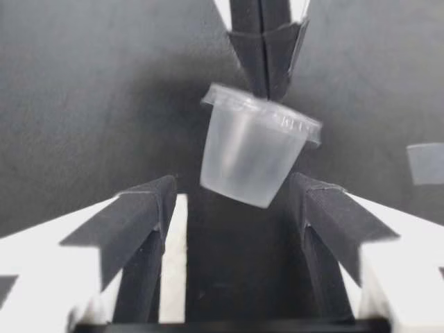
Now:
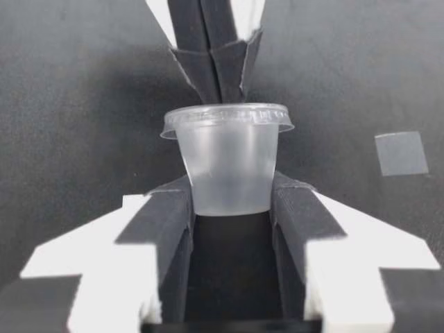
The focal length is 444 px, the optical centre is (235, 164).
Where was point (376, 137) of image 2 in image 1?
[408, 148]
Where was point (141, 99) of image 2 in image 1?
[183, 105]
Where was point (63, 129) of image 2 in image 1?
[109, 130]
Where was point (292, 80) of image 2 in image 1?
[327, 91]
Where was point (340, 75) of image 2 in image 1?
[374, 87]
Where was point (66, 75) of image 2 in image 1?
[113, 81]
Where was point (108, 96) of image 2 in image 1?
[152, 100]
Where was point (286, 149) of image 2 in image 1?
[321, 156]
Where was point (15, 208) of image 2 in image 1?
[63, 203]
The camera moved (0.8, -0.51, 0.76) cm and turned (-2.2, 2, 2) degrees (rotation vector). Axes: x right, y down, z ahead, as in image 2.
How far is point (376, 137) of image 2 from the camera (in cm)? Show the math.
Same point in image 1: (408, 148)
Lens distortion: small
With the camera's turn undone = (408, 148) rotated by (2.2, -2, -2) degrees = (390, 126)
Disparity in x = 390 - 376 = 14 px
Pixels from centre = 390 - 235 = 155 px
Depth = (focal length * move right - pixels from centre * move ahead) / disparity = (444 * 0.8 - 155 * 0.76) / 14 = (355.2 - 117.8) / 14 = 237.4 / 14 = 17.0 cm
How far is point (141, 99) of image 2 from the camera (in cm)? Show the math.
Same point in image 1: (183, 105)
Lens distortion: small
With the camera's turn undone = (183, 105) rotated by (2.2, -2, -2) degrees = (165, 89)
Disparity in x = 165 - 141 = 24 px
Pixels from centre = 165 - 235 = -70 px
Depth = (focal length * move right - pixels from centre * move ahead) / disparity = (444 * 0.8 - (-70) * 0.76) / 24 = (355.2 - (-53.2)) / 24 = 408.4 / 24 = 17.0 cm
